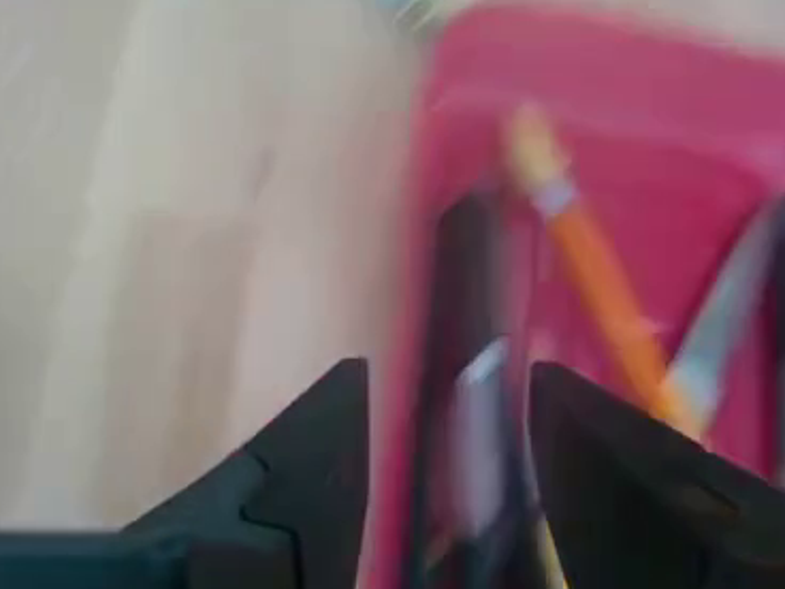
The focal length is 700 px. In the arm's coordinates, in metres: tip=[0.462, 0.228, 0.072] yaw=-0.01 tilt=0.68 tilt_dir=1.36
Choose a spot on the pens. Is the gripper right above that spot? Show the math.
Pens: at (461, 336)
Spot straight below the gripper: (366, 450)
Offset right in the picture ≈ 0.021 m
Offset up in the picture ≈ 0.026 m
Picture right, in the arm's axes = (cos(yaw), sin(yaw)) = (cos(-0.01), sin(-0.01)) = (1.000, -0.010)
Picture up, in the arm's axes = (-sin(yaw), cos(yaw)) = (0.010, 1.000)
Move = offset right × picture right + offset up × picture up = 0.021 × (1.000, -0.010) + 0.026 × (0.010, 1.000) = (0.021, 0.026) m
New position = tip + move = (0.462, 0.228) + (0.021, 0.026) = (0.483, 0.254) m
Distance to move = √(0.021² + 0.026²) = 0.033 m
Lined up (within 0.02 m)? 0.033 ≥ 0.02, so no
